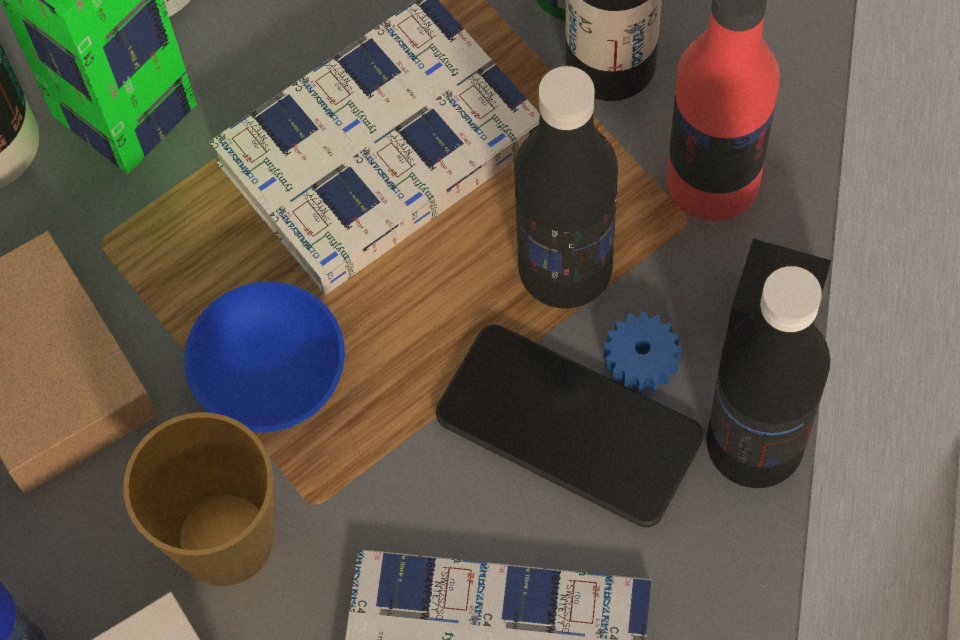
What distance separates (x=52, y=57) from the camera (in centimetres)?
133.8

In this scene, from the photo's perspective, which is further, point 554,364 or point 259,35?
point 259,35

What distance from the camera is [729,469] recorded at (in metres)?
1.33

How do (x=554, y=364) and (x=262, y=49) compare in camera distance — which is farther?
(x=262, y=49)

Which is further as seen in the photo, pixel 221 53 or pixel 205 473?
pixel 221 53

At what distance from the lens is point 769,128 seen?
1330mm

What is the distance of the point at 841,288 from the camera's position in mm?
2394

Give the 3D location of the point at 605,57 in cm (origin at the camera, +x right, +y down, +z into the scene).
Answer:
(7.9, -16.6, 139.3)

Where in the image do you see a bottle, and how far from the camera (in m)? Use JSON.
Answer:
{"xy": [565, 196], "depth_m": 1.252}

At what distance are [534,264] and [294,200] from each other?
164 mm

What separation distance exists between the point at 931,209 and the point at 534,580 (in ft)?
4.07

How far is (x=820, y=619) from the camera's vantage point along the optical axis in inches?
88.77

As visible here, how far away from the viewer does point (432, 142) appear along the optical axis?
4.617 ft

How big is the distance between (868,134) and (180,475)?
1.34m

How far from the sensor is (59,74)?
135.8 cm

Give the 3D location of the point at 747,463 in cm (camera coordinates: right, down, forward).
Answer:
(15.8, 8.5, 130.3)

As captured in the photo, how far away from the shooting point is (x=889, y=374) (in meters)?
2.35

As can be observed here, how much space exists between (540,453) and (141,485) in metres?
0.24

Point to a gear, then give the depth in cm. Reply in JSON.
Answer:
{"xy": [647, 341], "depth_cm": 136.2}
